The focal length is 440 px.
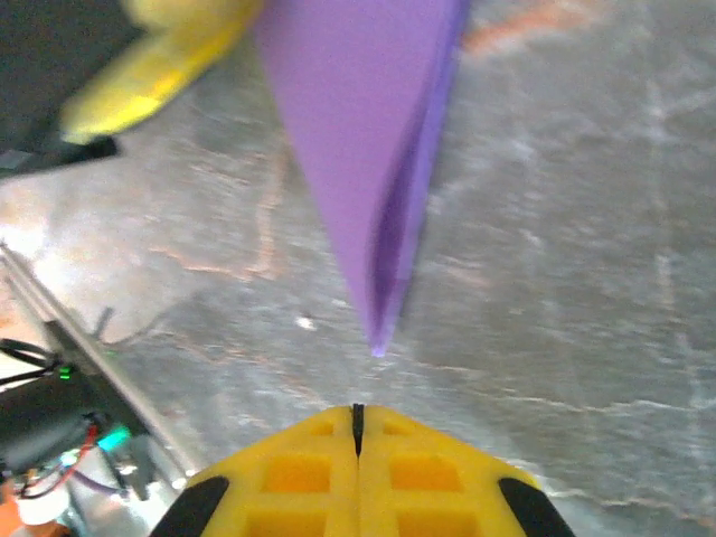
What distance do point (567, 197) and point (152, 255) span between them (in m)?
0.18

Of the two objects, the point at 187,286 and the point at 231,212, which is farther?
the point at 187,286

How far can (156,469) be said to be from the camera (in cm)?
29.2

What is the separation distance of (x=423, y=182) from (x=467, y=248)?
0.02m

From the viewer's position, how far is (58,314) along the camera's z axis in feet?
1.25

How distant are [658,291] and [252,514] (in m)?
0.07

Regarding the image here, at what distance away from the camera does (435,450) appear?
7.2 cm

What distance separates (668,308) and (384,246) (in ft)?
0.18

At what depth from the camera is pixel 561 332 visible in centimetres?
7.7

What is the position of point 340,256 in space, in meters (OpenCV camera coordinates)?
(-0.006, -0.002, 0.111)

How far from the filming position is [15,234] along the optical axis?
431mm

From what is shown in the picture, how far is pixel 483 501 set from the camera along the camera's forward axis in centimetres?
5.9

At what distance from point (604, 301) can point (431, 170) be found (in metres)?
0.04

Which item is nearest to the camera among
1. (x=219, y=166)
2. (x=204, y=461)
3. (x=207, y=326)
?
(x=219, y=166)

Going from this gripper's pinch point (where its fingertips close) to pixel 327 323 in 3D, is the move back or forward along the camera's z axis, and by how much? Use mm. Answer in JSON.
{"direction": "forward", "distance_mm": 29}

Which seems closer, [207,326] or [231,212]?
[231,212]

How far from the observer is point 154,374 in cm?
24.0

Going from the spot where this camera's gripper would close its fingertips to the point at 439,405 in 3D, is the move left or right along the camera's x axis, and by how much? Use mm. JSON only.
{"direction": "right", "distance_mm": 17}

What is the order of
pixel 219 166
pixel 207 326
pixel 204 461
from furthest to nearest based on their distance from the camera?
pixel 204 461 > pixel 207 326 > pixel 219 166

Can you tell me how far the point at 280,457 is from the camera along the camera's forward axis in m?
0.07

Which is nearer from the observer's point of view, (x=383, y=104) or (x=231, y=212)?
(x=383, y=104)

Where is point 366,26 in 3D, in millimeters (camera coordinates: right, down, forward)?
(1, -48, 88)

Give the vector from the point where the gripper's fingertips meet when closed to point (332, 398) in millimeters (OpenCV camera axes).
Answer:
(-9, 5, 37)

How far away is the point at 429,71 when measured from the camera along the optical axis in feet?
0.27

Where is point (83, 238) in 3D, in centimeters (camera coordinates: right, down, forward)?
(-17.3, -1.6, 26.8)

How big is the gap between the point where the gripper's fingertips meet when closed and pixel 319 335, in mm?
38

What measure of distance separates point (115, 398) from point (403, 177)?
30.3cm
